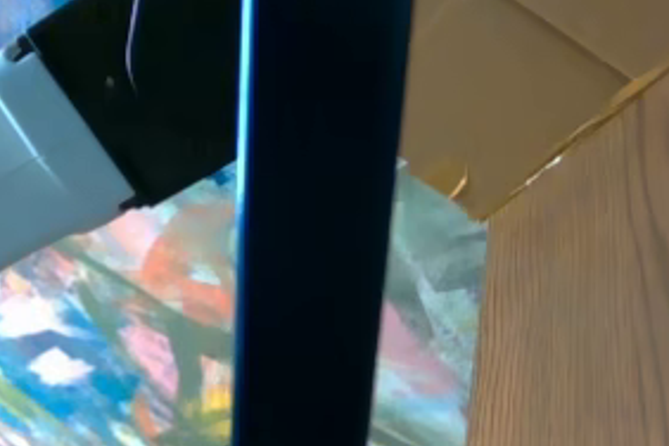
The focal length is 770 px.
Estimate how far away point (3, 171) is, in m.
0.22
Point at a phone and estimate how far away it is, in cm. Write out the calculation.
Pixel: (316, 153)
Edges: (241, 215), (390, 226)
Apparent size = sqrt((390 - 241)^2 + (226 - 215)^2) = 149 px
Physical size: about 1.1 cm
Distance = focal length * physical size / apparent size = 770 * 1.1 / 149 = 5.7 cm
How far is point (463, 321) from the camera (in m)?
0.95
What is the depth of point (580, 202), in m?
0.65
